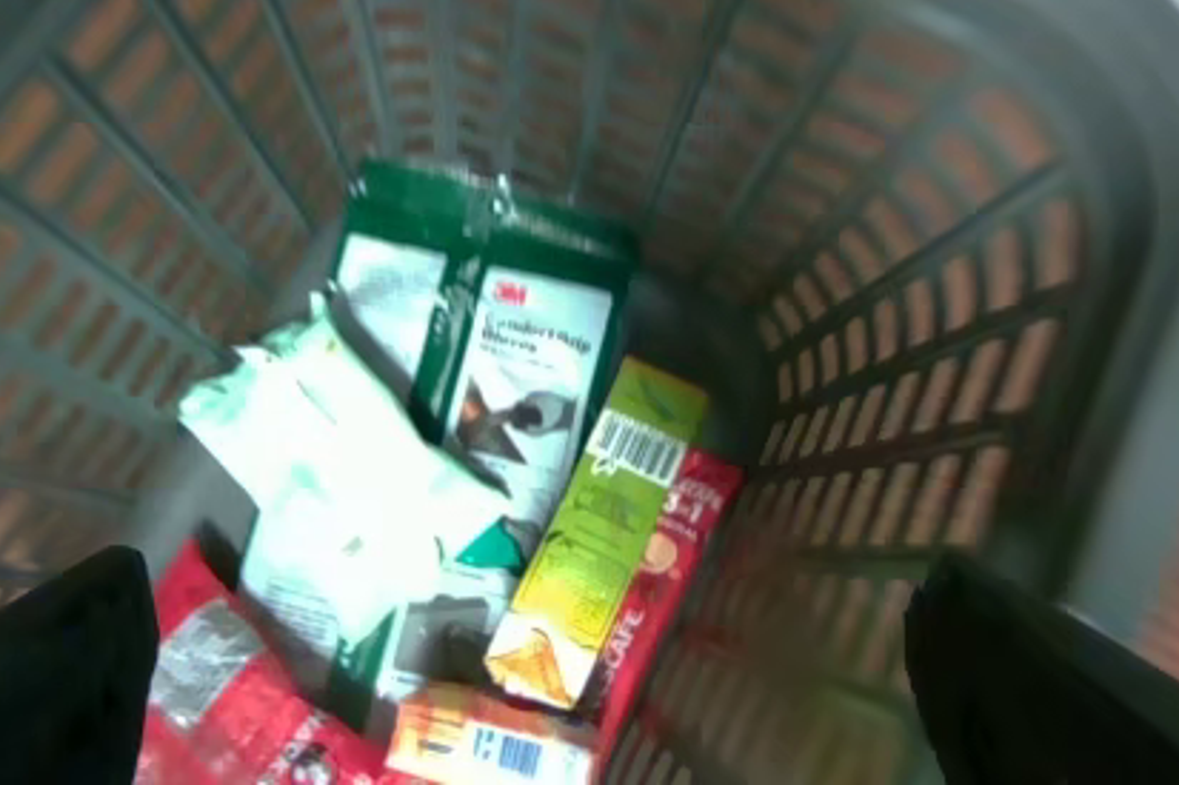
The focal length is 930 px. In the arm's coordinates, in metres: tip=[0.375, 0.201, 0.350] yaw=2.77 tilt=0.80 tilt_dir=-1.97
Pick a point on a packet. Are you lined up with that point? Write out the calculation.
Packet: pixel (549, 643)
Where the gripper would land, going straight down: (496, 604)
Gap right in the image ≈ 0.020 m
Gap up in the image ≈ -0.014 m
Image right, in the arm's axes = (cos(yaw), sin(yaw)) = (cos(2.77), sin(2.77)) = (-0.932, 0.363)
Image up, in the arm's axes = (-sin(yaw), cos(yaw)) = (-0.363, -0.932)
Move = gap right × image right + gap up × image up = 0.020 × (-0.932, 0.363) + (-0.014) × (-0.363, -0.932) = (-0.014, 0.020) m
Goal = tip + move = (0.375, 0.201) + (-0.014, 0.020) = (0.361, 0.221) m
Length of the move = √((-0.014)² + 0.020²) = 0.024 m
Lined up (within 0.02 m)? 0.024 ≥ 0.02, so no
